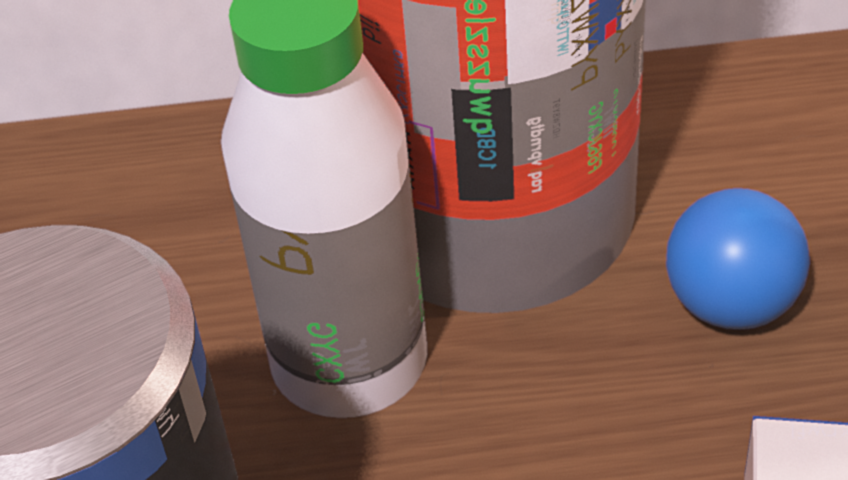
Measure the straight-line distance from the ball at (x=737, y=258) to pixel (x=55, y=447). In centimeters, please. Format: JSON
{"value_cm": 20.7}
Distance of pixel (x=305, y=43) from the lens (centimeters)? Format: JSON
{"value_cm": 35.2}
Can you tell if pixel (x=55, y=447) is more than 20 cm away from the camera? Format: JSON
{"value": true}
Is the camera closer to pixel (x=521, y=214) than to pixel (x=261, y=152)? Format: JSON
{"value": false}
Which is farther out, pixel (x=161, y=103) or the bottle at (x=324, y=207)? Format: JSON
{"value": "pixel (x=161, y=103)"}
Give the depth of the ball at (x=737, y=258) relative to the camera. In centimeters, please. Format: JSON
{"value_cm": 42.3}
In the actual world, pixel (x=261, y=152) is how far from the bottle at (x=324, y=207) (centimeters)? Format: JSON
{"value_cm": 2.0}
Report the point-to-point distance between pixel (x=521, y=214) and pixel (x=45, y=427). In centimeters, please. Format: JSON
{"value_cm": 17.6}
